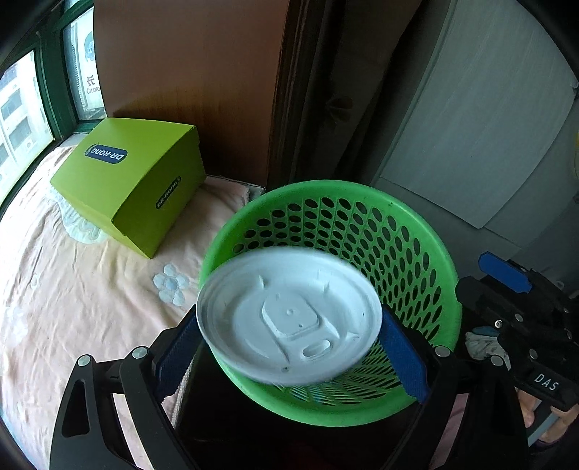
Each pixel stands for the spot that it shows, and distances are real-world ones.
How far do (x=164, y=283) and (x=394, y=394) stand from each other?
248 mm

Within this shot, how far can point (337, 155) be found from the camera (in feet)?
1.880

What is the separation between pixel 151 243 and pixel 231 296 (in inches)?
6.30

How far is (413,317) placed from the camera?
0.805ft

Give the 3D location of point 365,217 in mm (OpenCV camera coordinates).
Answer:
(105, -38, 292)

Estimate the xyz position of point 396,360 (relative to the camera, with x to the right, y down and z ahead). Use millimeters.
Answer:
(48, 51, 82)

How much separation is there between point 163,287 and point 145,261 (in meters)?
0.043

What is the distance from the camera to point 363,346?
0.096 m

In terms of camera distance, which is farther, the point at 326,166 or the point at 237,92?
the point at 326,166

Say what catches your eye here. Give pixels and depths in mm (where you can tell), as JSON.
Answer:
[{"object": "pink bedspread", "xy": [72, 289]}, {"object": "green basket", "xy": [362, 188], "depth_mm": 268}, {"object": "green box", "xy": [126, 173], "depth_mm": 168}, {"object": "white lid", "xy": [253, 325], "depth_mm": 109}]

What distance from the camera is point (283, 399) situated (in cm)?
13.8

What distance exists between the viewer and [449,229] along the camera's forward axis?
1.729 ft

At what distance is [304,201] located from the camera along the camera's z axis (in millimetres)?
281

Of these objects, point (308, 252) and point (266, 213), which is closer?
point (308, 252)

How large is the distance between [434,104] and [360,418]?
483 millimetres

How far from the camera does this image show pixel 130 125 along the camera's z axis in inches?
8.05

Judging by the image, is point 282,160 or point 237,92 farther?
point 282,160

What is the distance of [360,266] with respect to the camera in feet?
1.161
